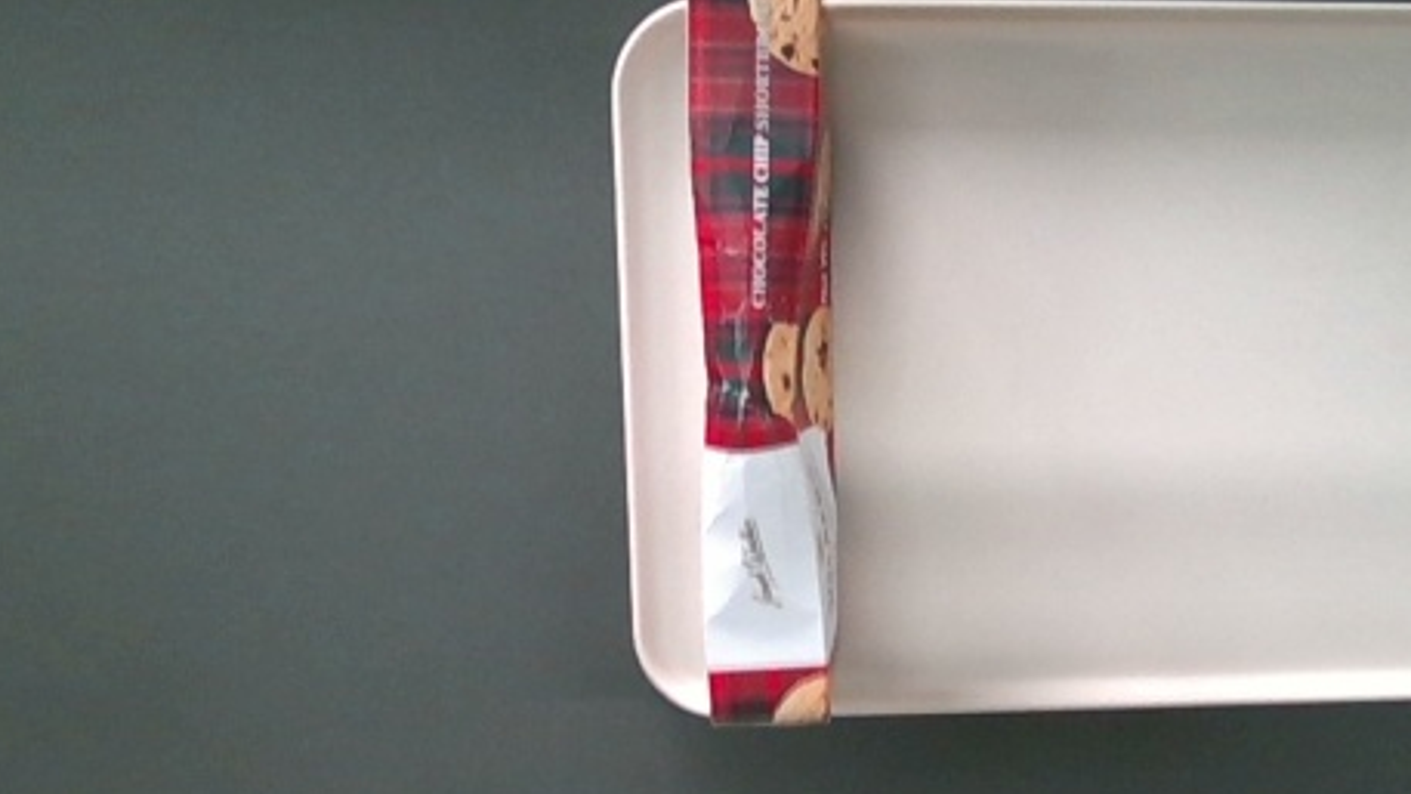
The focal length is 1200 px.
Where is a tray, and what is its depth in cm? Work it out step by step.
Position in the image: (1227, 291)
Opposite edges: (1230, 4), (1230, 702)
Size in pixels = 702 - 4 = 698 px
Real size: about 25.2 cm
Distance = focal length * real size / size in pixels = 1200 * 25.2 / 698 = 43.3 cm
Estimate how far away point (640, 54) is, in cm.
40.3
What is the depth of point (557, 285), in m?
0.41
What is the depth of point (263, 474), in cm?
42.3
